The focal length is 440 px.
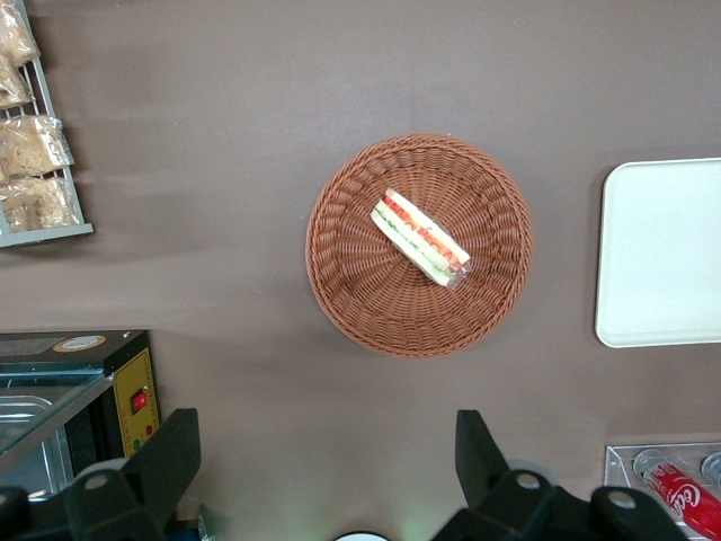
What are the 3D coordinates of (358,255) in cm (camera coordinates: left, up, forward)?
(0.7, 2.9, 60.7)

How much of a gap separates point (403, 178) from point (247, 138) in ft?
0.71

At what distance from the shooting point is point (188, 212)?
60.6 centimetres

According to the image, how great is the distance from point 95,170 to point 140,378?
11.47 inches

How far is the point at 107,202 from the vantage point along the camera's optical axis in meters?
0.60

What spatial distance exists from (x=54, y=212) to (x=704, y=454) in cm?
101.3

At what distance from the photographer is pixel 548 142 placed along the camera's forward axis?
0.59m

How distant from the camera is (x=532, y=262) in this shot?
62.0cm

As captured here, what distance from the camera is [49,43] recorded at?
56.1cm

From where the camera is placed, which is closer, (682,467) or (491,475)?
(491,475)

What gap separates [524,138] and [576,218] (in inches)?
5.28

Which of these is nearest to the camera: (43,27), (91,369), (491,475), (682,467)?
(491,475)

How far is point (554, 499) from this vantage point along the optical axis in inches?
3.95

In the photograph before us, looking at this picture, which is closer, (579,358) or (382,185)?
(382,185)

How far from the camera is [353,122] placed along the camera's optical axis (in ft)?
1.91

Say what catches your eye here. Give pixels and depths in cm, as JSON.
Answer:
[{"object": "basket", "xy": [338, 292], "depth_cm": 60.0}, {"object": "sandwich", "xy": [419, 237], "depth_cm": 52.3}]

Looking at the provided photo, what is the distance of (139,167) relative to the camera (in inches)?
23.36

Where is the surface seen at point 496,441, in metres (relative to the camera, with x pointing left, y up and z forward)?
(-0.207, -0.257, 0.679)
